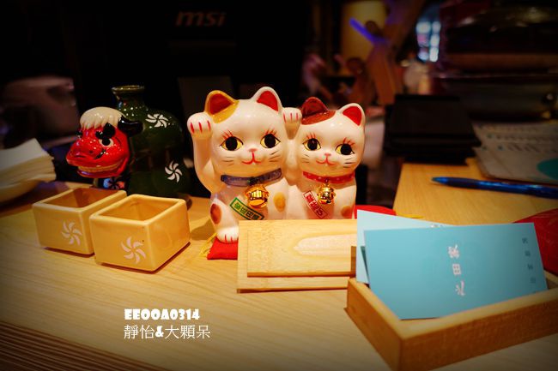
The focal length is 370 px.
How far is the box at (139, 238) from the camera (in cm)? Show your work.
Edge pixels: (90, 233), (190, 233)
Physical size ~ 7.1 cm
Size in the image = 190 - 90 = 100 px
Distance from the camera = focal length * physical size / size in the image = 370 * 7.1 / 100 = 26.3 cm
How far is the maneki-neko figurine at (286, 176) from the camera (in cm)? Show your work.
Edge pixels: (187, 127), (365, 127)
Physical size ~ 13.0 cm
Size in the image = 365 - 187 = 178 px
Distance from the camera = focal length * physical size / size in the image = 370 * 13.0 / 178 = 27.0 cm
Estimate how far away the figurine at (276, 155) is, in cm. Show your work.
Edge pixels: (186, 126), (365, 126)
Physical size ~ 13.0 cm
Size in the image = 365 - 186 = 179 px
Distance from the camera = focal length * physical size / size in the image = 370 * 13.0 / 179 = 26.9 cm
